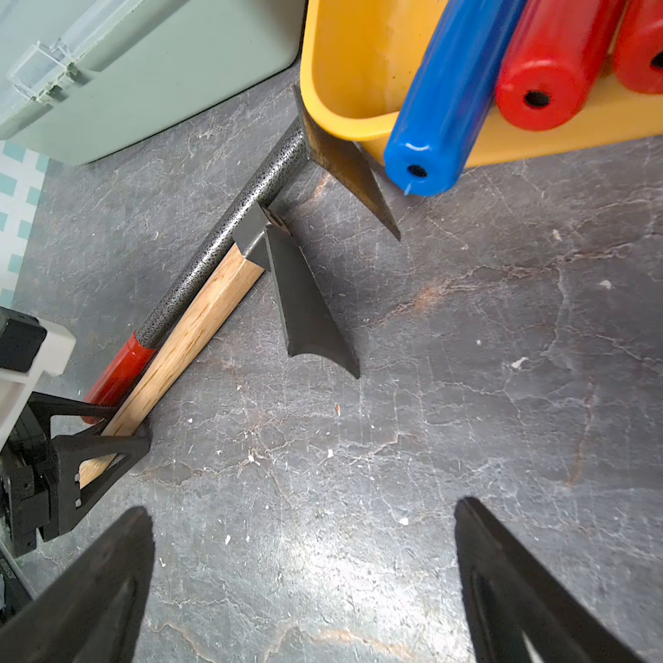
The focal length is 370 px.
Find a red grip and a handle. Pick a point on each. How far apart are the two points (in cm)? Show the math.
Red grip: at (558, 49), depth ≈ 10.0 cm
Handle: at (450, 96), depth ≈ 11.4 cm
Offset in the image plane ≈ 2.4 cm
Depth offset = 11.4 − 10.0 = 1.4 cm
Straight-line distance = √(offset in the image plane² + depth offset²) = √(2.4² + 1.4²) = 2.8 cm
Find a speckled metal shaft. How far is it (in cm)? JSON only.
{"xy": [287, 156], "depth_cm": 26.3}
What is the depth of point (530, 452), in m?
0.171
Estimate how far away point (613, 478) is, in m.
0.153
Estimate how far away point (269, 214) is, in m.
0.265
